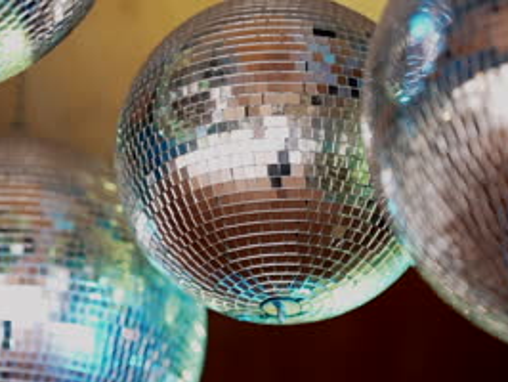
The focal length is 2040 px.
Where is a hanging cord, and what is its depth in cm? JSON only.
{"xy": [20, 107], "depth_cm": 168.2}
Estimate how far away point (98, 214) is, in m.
1.263
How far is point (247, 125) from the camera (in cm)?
112.8
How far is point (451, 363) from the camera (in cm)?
195.4
